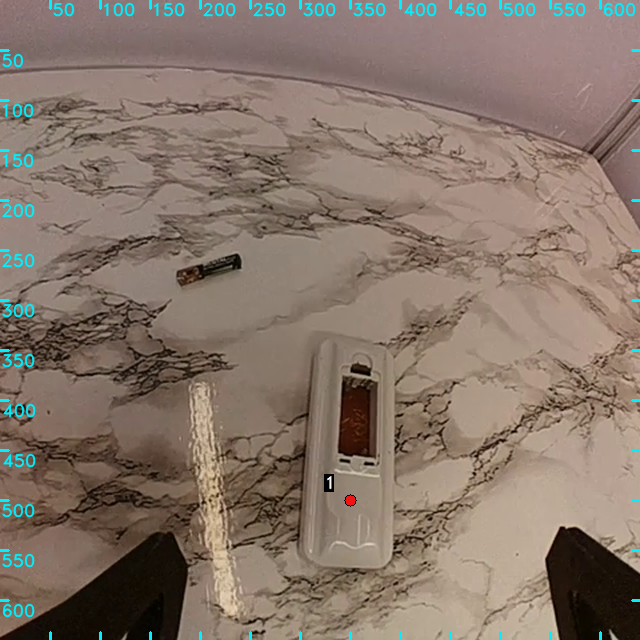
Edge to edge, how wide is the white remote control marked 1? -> 0.049m
